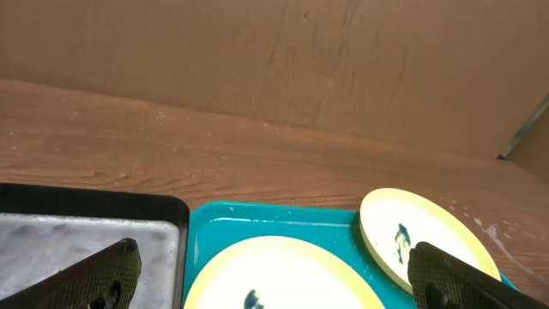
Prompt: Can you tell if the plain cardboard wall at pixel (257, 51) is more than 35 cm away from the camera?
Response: Yes

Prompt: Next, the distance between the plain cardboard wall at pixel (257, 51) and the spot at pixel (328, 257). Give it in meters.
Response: 0.420

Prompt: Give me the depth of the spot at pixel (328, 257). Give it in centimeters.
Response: 30.9

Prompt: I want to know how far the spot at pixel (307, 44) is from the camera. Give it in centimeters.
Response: 57.4

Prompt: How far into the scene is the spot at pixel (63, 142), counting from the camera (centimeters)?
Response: 38.6

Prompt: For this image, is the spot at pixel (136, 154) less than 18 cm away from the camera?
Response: No

